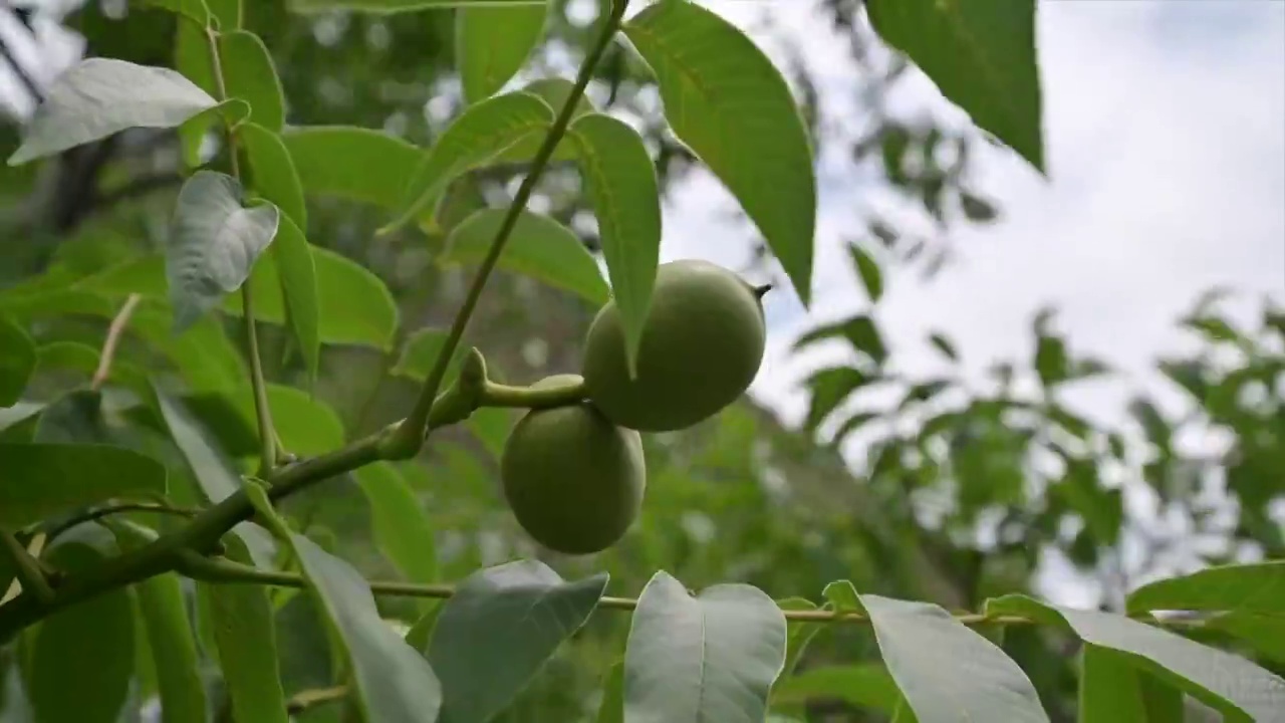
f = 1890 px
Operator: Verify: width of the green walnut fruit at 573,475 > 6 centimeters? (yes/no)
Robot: no
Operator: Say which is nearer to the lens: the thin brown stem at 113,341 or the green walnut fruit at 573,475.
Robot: Of the thin brown stem at 113,341 and the green walnut fruit at 573,475, the shallower in depth is the green walnut fruit.
